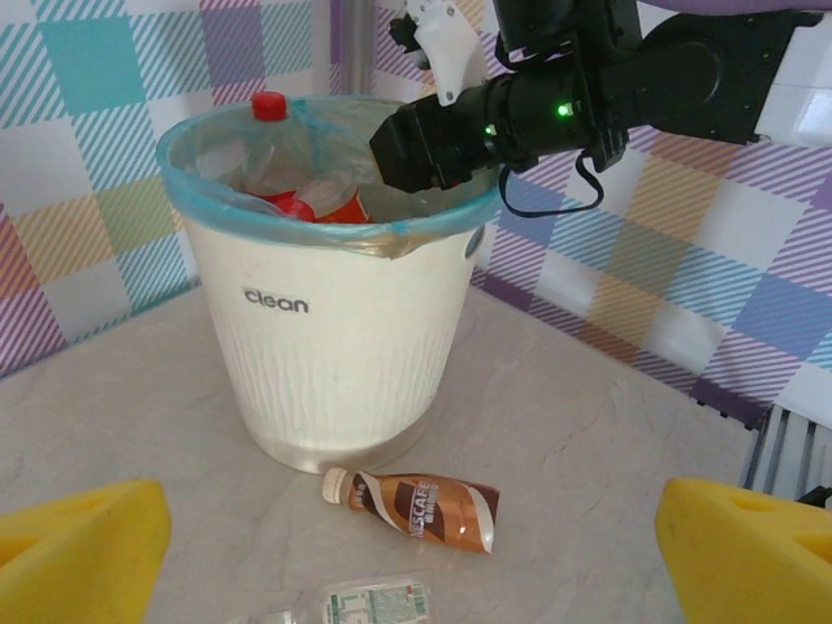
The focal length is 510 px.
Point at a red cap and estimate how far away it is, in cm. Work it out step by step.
Position in the image: (269, 107)
Edges: (252, 106), (286, 106)
Span in pixels = 286 - 252 = 34 px
Actual span: about 2.9 cm
Distance from the camera = focal length * actual span / span in pixels = 510 * 2.9 / 34 = 43.5 cm
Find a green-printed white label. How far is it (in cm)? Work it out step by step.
Position in the image: (397, 603)
Edges: (326, 603), (425, 603)
Span in pixels = 425 - 326 = 99 px
Actual span: about 7.3 cm
Distance from the camera = focal length * actual span / span in pixels = 510 * 7.3 / 99 = 37.6 cm
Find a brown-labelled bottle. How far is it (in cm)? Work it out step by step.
Position in the image: (451, 512)
Edges: (324, 484), (494, 522)
Span in pixels = sqrt((494 - 324)^2 + (522 - 484)^2) = 174 px
Actual span: about 16.1 cm
Distance from the camera = focal length * actual span / span in pixels = 510 * 16.1 / 174 = 47.2 cm
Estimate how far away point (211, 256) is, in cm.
36.3
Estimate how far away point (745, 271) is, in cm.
61.1
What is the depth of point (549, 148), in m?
0.321
